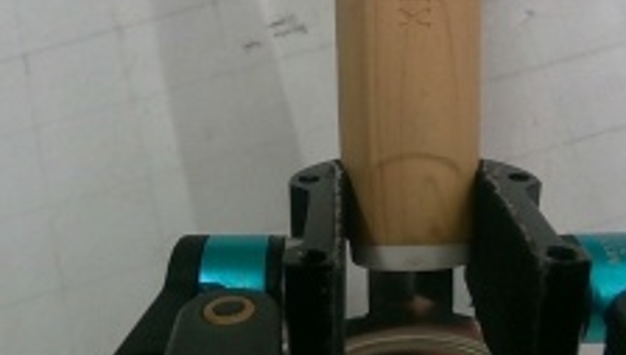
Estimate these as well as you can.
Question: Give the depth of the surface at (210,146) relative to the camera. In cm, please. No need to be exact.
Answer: 14 centimetres

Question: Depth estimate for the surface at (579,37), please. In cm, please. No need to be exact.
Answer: 14 centimetres

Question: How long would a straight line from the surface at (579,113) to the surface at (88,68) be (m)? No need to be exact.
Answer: 0.12 metres

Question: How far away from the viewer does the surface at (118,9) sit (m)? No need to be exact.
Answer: 0.15 metres

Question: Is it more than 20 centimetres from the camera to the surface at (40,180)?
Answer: nope

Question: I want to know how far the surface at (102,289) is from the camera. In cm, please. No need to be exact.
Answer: 14 centimetres

